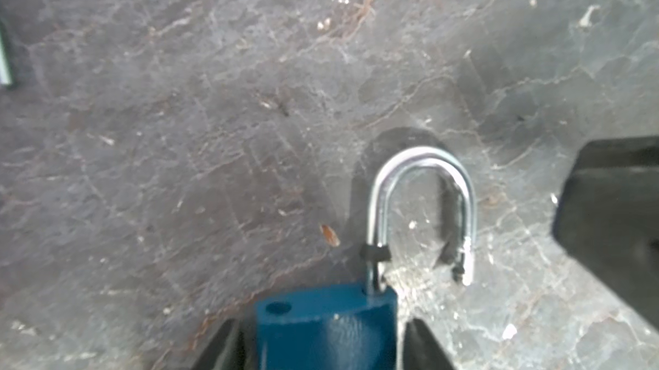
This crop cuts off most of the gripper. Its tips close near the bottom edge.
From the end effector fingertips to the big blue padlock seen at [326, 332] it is 0.3 in.
